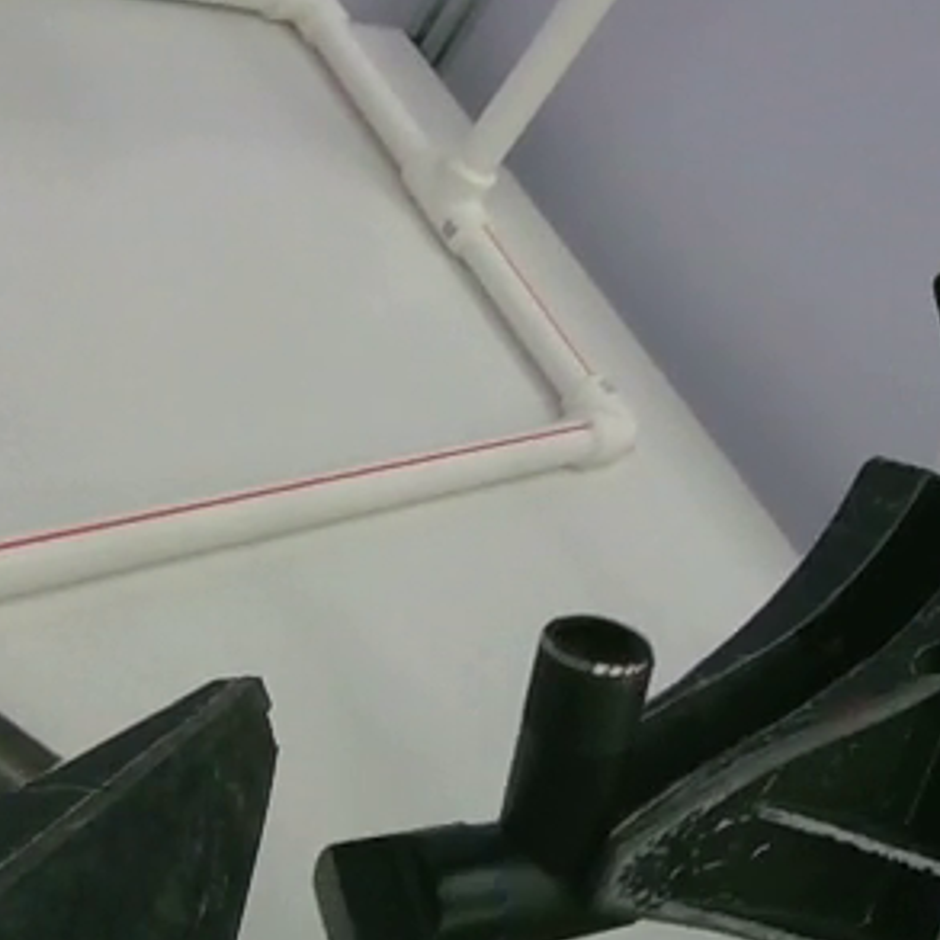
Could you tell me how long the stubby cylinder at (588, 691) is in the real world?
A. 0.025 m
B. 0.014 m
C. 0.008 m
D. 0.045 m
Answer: D. 0.045 m
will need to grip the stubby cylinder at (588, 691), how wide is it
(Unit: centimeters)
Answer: 1.9 cm
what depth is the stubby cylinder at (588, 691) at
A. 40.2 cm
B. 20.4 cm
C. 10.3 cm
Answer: B. 20.4 cm
